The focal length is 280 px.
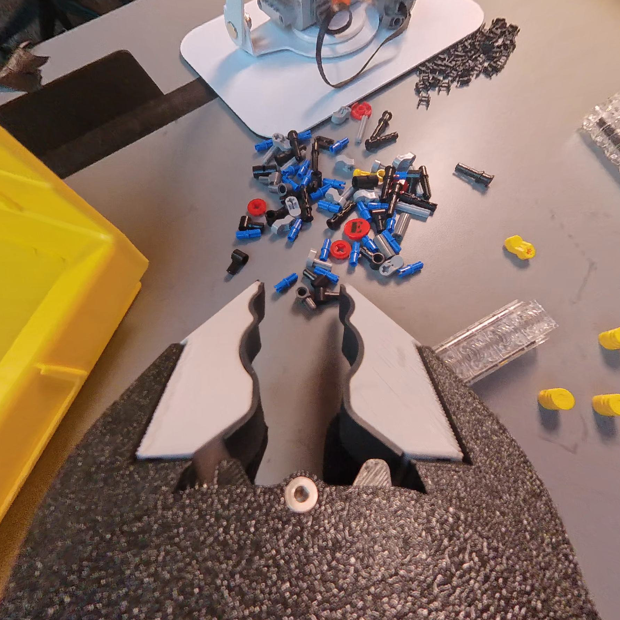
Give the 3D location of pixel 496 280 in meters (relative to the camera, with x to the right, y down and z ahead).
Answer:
(0.108, -0.016, 0.165)

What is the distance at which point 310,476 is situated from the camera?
13.4 centimetres

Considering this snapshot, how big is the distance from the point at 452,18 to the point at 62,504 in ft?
1.240

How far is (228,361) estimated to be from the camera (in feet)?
0.282

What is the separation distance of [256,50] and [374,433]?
30.4 centimetres

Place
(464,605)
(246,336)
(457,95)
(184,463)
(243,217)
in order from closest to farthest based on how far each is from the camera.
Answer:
1. (464,605)
2. (184,463)
3. (246,336)
4. (243,217)
5. (457,95)

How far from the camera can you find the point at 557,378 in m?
0.145

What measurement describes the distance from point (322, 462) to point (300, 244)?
0.126m

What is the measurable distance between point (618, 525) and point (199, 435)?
0.182 meters

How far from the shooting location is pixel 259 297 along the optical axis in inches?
4.83

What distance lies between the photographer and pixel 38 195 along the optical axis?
11.3cm

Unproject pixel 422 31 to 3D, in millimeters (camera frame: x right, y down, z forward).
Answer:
(92, -230, 241)

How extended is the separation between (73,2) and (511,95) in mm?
1944

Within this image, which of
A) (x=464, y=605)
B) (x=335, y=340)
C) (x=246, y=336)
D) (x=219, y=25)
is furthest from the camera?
(x=219, y=25)

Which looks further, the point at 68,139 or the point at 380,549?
the point at 68,139

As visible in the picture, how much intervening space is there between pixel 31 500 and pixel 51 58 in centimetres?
36.7

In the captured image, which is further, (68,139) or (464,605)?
(68,139)

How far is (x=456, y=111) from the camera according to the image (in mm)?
213

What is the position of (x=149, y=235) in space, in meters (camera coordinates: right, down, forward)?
(-0.109, -0.049, 0.189)

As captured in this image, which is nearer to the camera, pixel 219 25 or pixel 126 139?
pixel 126 139

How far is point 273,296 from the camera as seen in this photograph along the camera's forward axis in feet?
0.555

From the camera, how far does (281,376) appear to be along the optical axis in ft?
0.499

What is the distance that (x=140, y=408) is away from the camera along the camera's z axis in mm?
71
